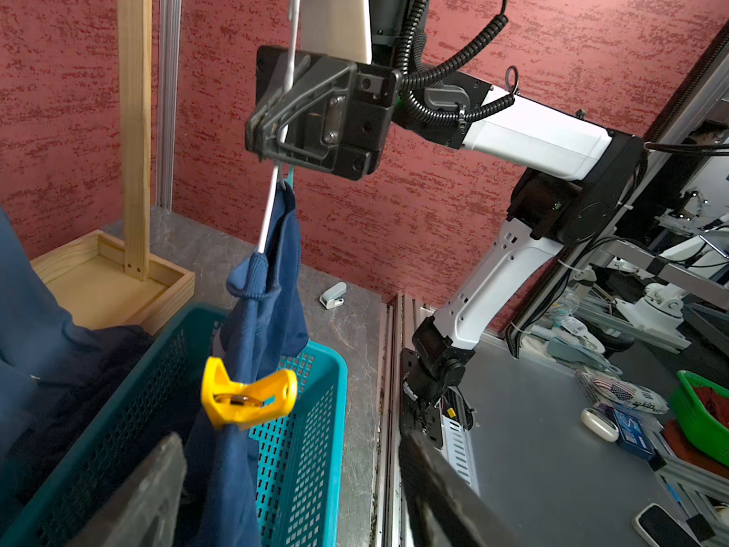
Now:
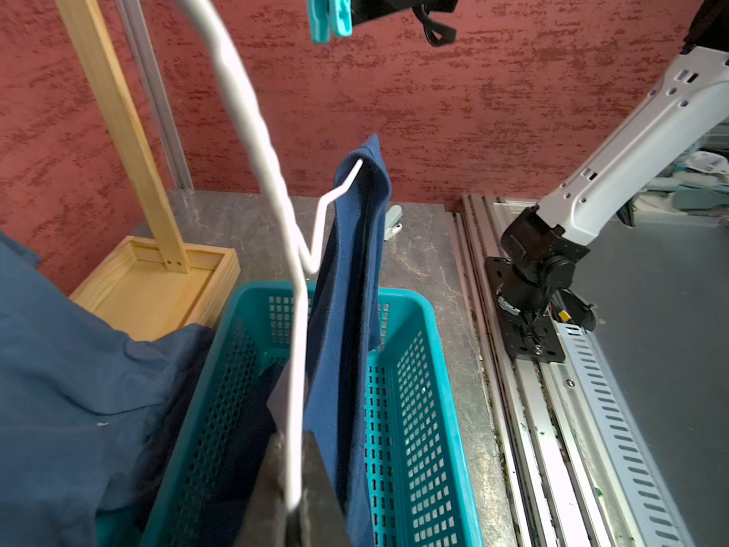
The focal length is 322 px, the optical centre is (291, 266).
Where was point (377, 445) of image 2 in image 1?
[271, 479]
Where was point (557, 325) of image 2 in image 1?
[444, 418]
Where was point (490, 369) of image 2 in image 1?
[384, 441]
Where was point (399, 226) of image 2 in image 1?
[341, 300]
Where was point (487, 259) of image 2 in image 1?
[404, 350]
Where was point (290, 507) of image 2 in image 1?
moved
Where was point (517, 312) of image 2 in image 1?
[415, 398]
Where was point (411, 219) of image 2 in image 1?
[352, 299]
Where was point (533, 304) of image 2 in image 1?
[429, 394]
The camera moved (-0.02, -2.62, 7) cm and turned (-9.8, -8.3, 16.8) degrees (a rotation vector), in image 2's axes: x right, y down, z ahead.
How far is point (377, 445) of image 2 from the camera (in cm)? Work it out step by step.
Match in image 1: (271, 479)
Lens distortion: small, but non-square pixels can throw off triangulation
Estimated depth ≈ 39.1 cm
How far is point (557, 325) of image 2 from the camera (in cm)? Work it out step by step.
Match in image 1: (444, 418)
Lens distortion: small, but non-square pixels can throw off triangulation
Estimated depth ≈ 49.1 cm
